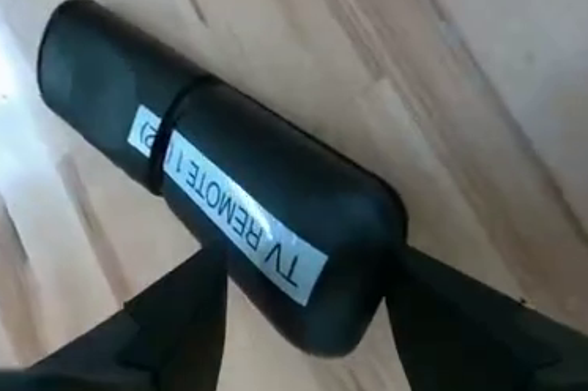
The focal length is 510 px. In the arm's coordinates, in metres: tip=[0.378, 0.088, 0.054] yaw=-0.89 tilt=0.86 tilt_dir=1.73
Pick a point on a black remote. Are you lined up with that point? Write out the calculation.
Black remote: at (230, 193)
Spot straight below the gripper: (311, 271)
Gap right in the picture: about -0.017 m
Gap up in the picture: about 0.017 m
Picture right, in the arm's axes = (cos(yaw), sin(yaw)) = (cos(-0.89), sin(-0.89)) = (0.629, -0.777)
Picture up, in the arm's axes = (-sin(yaw), cos(yaw)) = (0.777, 0.629)
Move = gap right * picture right + gap up * picture up = -0.017 * (0.629, -0.777) + 0.017 * (0.777, 0.629) = (0.003, 0.024) m
Target = tip + move = (0.378, 0.088) + (0.003, 0.024) = (0.381, 0.112) m
Distance to move = sqrt(0.003^2 + 0.024^2) = 0.024 m
Lined up (within 0.02 m)? 0.024 >= 0.02, so no
